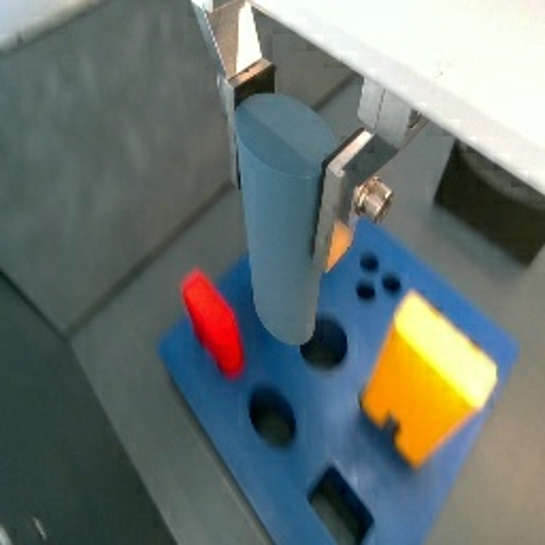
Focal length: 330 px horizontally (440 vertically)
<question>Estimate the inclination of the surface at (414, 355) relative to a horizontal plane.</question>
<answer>87 degrees</answer>
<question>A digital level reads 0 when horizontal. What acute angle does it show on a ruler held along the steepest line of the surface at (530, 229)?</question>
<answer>89 degrees</answer>
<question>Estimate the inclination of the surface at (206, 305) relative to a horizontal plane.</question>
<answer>1 degree</answer>
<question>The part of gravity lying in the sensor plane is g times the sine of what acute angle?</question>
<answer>36 degrees</answer>
